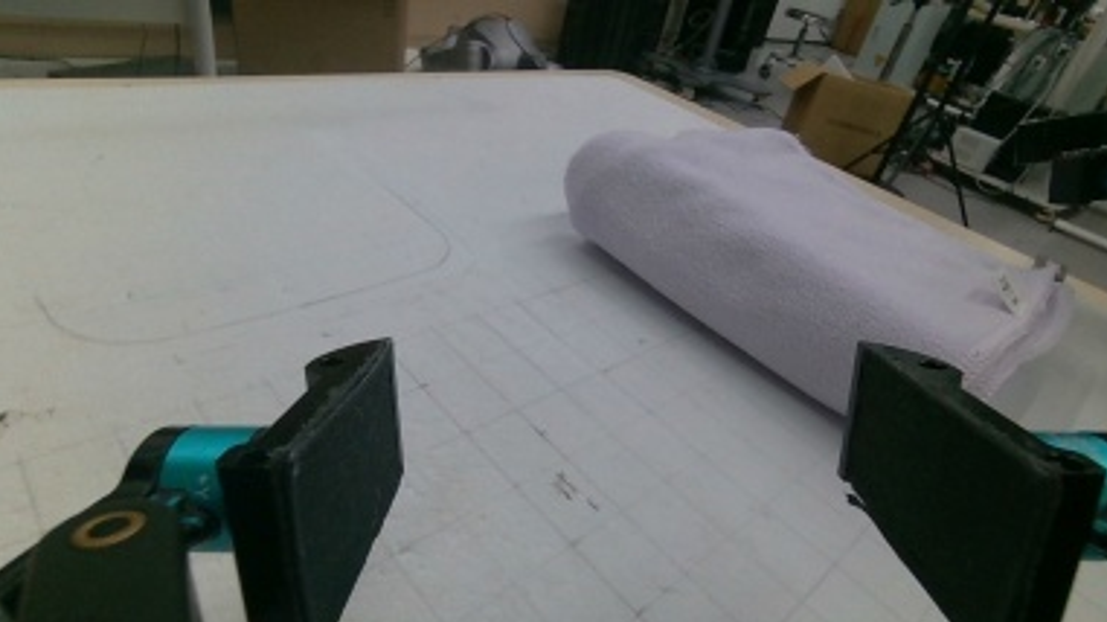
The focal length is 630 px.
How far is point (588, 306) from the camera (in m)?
0.259
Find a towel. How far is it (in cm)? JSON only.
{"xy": [794, 263], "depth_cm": 22.9}
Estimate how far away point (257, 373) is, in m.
0.191
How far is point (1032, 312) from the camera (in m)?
0.243
